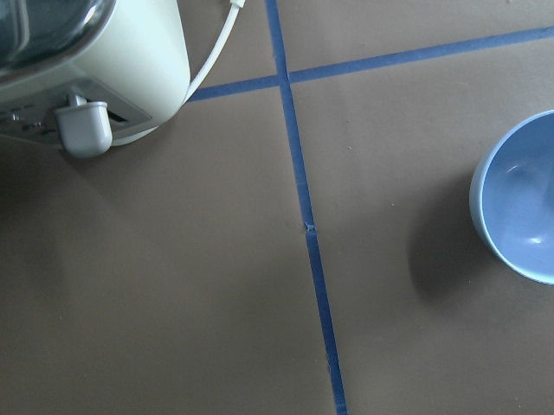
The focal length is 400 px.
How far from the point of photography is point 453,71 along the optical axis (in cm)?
35.3

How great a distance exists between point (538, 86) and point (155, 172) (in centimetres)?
34.8

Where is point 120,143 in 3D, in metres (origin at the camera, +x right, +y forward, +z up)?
(-0.137, 0.352, 0.058)

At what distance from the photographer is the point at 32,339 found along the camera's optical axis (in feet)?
1.19

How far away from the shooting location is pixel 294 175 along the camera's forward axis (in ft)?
1.17

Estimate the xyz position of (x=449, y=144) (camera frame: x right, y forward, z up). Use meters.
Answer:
(0.152, 0.357, 0.058)

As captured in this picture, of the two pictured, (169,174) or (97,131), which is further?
(169,174)

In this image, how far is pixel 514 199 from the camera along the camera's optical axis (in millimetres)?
356

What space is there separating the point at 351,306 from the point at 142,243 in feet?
0.64

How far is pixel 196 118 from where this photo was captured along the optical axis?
0.35 metres

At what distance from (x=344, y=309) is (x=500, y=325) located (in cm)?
14.2

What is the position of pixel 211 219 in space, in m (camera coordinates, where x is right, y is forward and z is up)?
(-0.059, 0.359, -0.008)

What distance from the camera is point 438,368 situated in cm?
36.5

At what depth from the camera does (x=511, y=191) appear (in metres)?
0.36

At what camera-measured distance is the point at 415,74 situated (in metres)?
0.35

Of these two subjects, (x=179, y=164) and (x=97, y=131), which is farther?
(x=179, y=164)

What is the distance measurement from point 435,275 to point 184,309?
0.23 metres

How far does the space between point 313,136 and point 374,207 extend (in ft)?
0.27

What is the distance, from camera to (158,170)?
35.7cm

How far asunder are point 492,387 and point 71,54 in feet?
1.36
